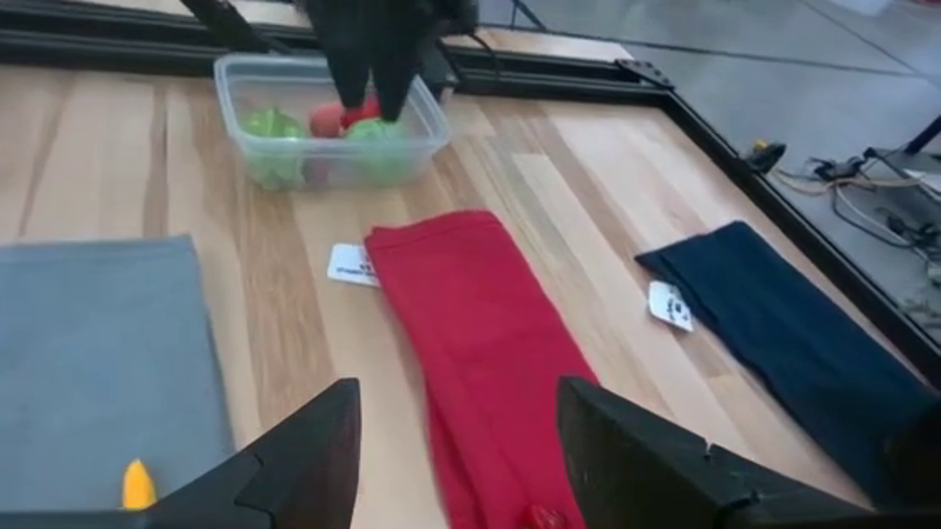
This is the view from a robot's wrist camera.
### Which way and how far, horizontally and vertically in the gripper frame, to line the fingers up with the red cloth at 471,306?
1.2 inches to the right, then 3.0 inches down

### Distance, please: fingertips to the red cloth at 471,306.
10.3 inches

